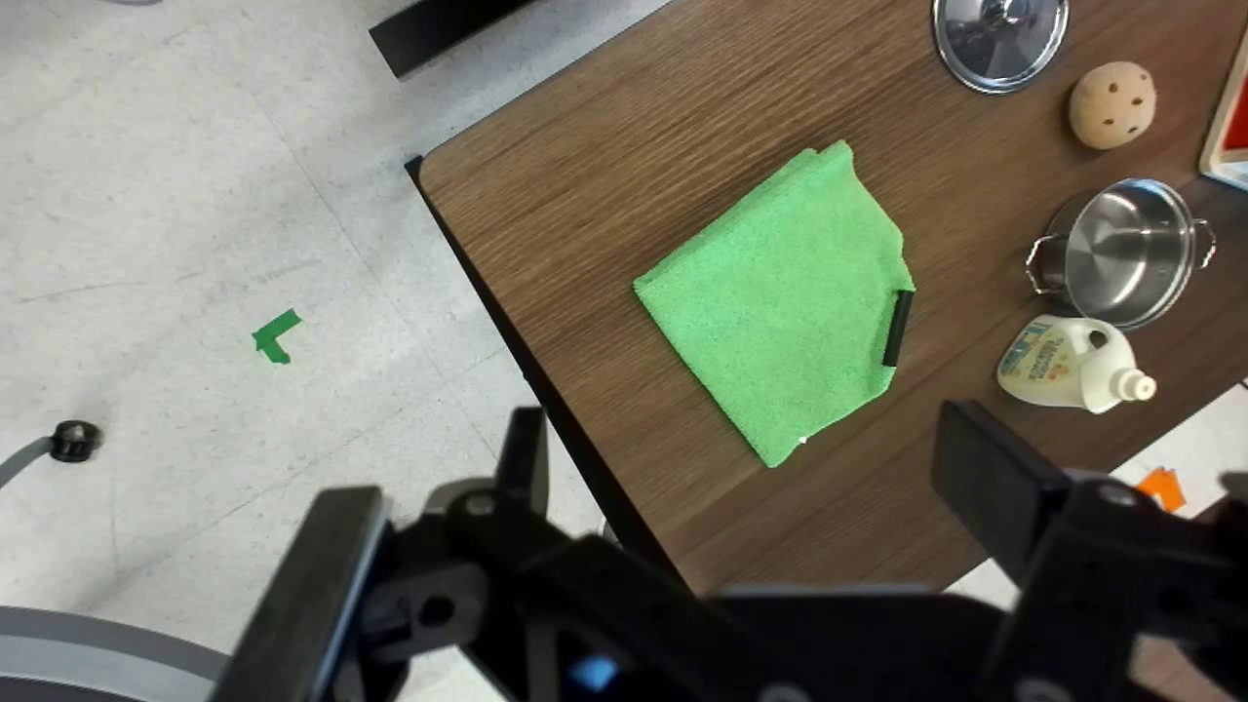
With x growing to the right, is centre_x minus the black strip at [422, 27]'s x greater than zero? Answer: yes
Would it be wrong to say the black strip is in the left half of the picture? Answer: no
